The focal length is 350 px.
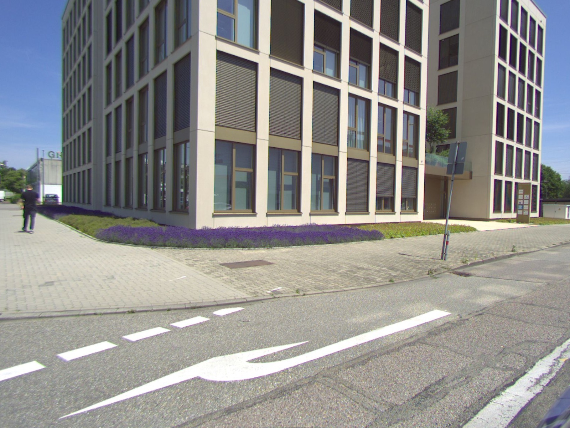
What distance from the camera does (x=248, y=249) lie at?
10982mm

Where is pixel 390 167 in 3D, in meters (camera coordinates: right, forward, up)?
(6.73, 22.30, 2.87)

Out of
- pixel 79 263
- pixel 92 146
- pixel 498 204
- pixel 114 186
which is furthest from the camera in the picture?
pixel 498 204

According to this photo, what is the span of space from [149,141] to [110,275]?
41.7 ft

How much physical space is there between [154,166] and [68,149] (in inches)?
1141

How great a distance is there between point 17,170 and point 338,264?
8794 cm

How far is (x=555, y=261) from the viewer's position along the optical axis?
34.6ft

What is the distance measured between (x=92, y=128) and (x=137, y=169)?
513 inches

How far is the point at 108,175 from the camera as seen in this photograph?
26.5 metres

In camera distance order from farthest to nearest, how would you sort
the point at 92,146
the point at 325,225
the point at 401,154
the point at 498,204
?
1. the point at 498,204
2. the point at 92,146
3. the point at 401,154
4. the point at 325,225

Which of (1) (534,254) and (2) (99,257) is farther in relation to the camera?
(1) (534,254)

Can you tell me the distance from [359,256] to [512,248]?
20.9ft

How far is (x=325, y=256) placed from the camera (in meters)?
10.4

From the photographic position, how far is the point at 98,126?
3054 centimetres

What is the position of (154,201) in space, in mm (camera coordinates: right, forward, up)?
(-6792, 18693, 643)

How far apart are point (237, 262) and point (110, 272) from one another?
2.79 m

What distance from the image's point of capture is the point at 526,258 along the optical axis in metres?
11.6

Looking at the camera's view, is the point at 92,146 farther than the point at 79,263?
Yes

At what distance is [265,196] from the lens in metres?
16.2

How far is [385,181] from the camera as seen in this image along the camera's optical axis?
2213 centimetres

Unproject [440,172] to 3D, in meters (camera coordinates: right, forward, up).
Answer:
(13.07, 29.26, 3.33)

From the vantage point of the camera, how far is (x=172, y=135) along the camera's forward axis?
53.8 feet
